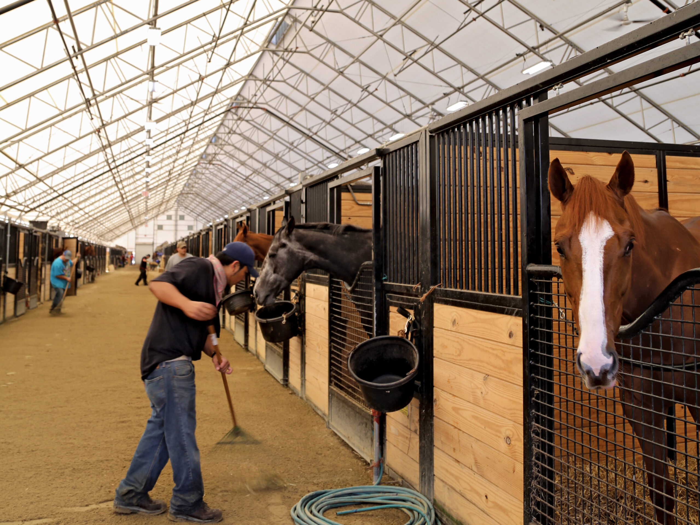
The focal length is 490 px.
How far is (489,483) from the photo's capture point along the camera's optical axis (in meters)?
2.17

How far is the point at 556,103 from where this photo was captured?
1.73 m

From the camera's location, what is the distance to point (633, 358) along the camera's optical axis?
206cm

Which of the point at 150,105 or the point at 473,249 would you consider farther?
the point at 150,105

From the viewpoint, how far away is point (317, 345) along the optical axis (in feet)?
15.0

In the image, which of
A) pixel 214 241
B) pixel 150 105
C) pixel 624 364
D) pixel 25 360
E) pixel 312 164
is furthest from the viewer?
pixel 312 164

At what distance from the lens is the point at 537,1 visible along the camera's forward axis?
32.8ft

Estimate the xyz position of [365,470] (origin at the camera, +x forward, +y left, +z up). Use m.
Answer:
(3.38, -0.10, -1.43)

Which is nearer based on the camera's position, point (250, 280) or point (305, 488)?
point (305, 488)

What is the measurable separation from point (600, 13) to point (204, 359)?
9548mm

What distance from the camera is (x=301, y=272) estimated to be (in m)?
4.62

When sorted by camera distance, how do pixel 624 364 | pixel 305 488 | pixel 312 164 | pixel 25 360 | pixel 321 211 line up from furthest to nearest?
pixel 312 164, pixel 25 360, pixel 321 211, pixel 305 488, pixel 624 364

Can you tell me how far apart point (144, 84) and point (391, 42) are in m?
8.15

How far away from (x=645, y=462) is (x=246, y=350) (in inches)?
276

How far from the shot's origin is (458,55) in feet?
41.8

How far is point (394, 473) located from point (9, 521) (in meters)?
2.16

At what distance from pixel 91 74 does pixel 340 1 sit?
7205 mm

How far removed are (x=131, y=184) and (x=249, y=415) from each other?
30.3m

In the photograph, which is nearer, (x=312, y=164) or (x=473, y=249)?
(x=473, y=249)

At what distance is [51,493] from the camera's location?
2.91 m

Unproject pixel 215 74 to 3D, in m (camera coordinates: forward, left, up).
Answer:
(17.50, 4.80, 6.71)

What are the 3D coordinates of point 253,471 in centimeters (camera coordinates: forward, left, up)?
(333, 66, -142)

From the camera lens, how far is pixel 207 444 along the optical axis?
150 inches
